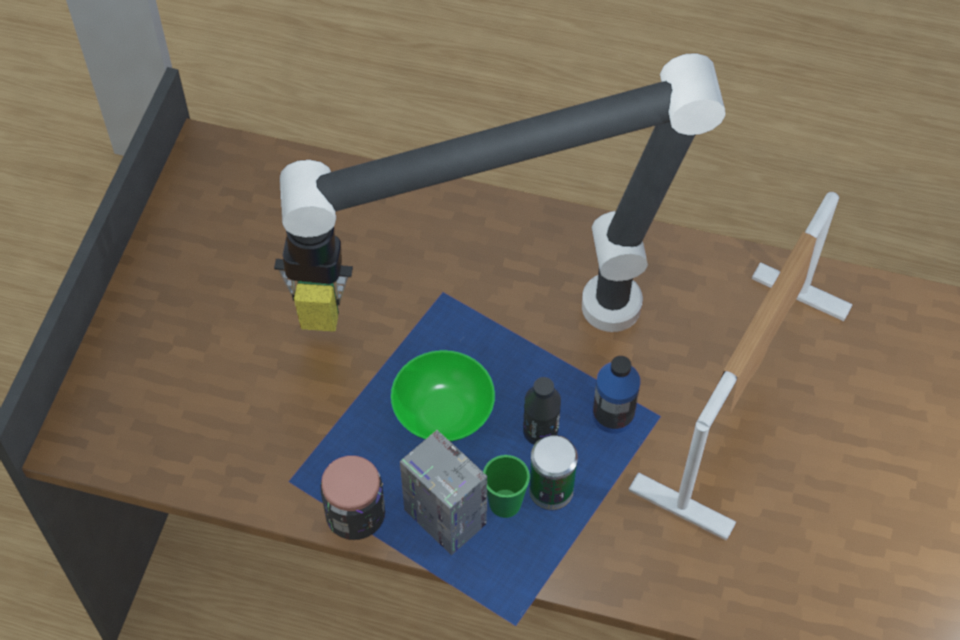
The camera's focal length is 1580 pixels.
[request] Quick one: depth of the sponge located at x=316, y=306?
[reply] 2.38 metres
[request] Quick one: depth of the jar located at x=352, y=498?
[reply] 2.22 metres
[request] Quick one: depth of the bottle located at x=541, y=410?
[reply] 2.30 metres
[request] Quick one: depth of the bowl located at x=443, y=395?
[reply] 2.43 metres
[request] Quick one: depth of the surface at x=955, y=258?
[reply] 3.46 metres
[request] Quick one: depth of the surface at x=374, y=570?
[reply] 3.07 metres
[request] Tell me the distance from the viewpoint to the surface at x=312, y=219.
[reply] 2.16 metres
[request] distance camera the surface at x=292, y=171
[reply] 2.17 metres
